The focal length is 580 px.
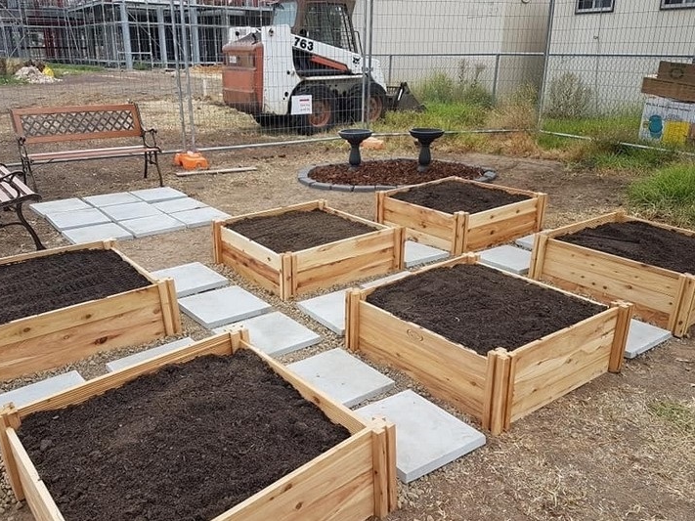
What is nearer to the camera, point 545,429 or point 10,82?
point 545,429

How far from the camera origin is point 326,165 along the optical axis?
26.1 ft

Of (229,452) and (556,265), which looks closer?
(229,452)

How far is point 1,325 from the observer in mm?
3018

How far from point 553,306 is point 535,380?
2.32 feet

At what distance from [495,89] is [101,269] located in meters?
9.85

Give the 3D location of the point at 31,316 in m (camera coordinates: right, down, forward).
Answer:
(-1.77, 0.31, 3.19)

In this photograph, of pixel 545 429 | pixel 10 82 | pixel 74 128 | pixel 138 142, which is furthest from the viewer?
pixel 10 82

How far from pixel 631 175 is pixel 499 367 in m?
6.16

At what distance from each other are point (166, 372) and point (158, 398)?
0.20 meters

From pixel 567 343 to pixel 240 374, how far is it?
1.65 metres

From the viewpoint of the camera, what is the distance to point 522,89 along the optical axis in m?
11.6

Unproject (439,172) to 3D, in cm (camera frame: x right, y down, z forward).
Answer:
(118, -113, 742)

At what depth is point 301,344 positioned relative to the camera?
352 centimetres

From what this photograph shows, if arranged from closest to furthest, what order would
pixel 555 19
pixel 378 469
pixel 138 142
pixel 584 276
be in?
pixel 378 469 < pixel 584 276 < pixel 138 142 < pixel 555 19

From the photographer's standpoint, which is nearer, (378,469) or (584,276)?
(378,469)

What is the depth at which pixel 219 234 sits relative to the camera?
184 inches

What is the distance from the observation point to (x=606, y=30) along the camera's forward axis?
1184cm

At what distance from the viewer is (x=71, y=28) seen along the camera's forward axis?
1013 inches

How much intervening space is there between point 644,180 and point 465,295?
4.39 meters

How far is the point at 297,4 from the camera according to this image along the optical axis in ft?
34.4

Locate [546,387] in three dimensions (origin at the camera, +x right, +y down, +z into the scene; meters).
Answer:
(1.02, 0.65, 2.97)

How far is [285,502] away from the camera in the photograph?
193cm
